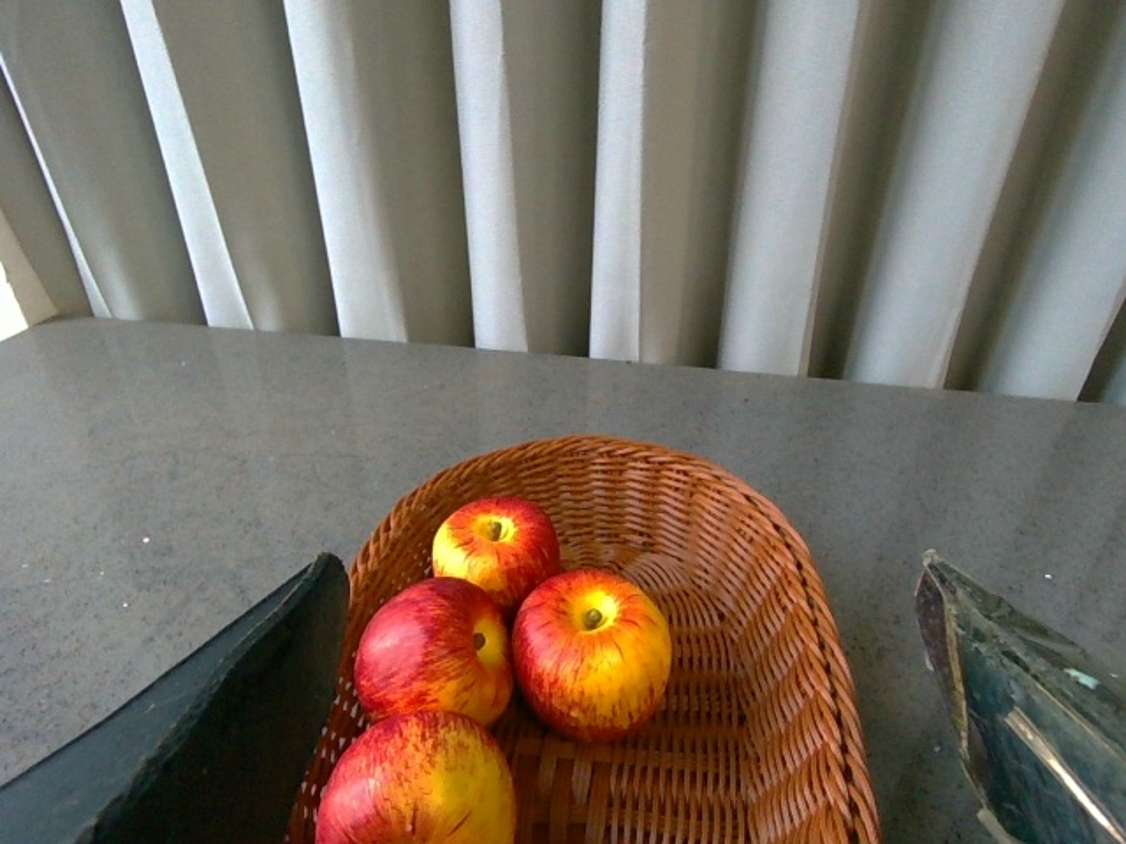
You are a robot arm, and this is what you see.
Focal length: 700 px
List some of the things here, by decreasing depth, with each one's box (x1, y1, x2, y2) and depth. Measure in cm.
- red apple: [433, 496, 561, 621]; 35.4 cm
- brown wicker basket: [287, 436, 880, 844]; 32.4 cm
- red apple: [512, 568, 672, 742]; 30.2 cm
- red apple: [354, 578, 514, 726]; 29.3 cm
- red apple: [315, 712, 515, 844]; 24.2 cm

